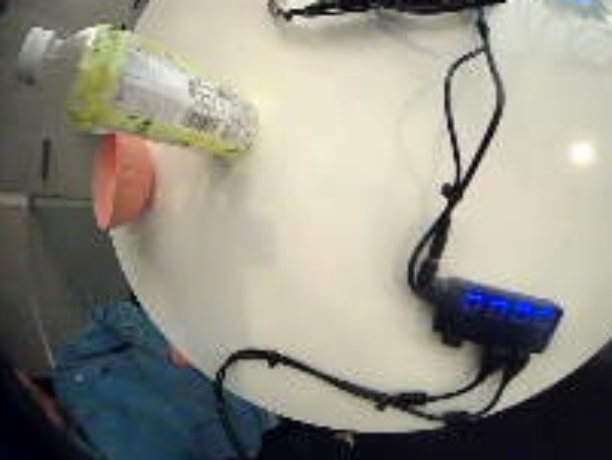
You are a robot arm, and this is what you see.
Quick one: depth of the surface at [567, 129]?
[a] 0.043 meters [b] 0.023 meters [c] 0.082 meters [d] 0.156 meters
c
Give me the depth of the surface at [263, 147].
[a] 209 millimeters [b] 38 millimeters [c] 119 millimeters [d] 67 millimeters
a
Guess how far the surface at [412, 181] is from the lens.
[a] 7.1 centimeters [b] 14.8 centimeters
b
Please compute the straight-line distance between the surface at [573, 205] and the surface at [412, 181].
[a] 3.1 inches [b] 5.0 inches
b
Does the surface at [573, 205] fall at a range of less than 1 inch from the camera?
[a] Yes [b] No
b
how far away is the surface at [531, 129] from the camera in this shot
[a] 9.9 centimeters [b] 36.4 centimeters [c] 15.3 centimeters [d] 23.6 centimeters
a
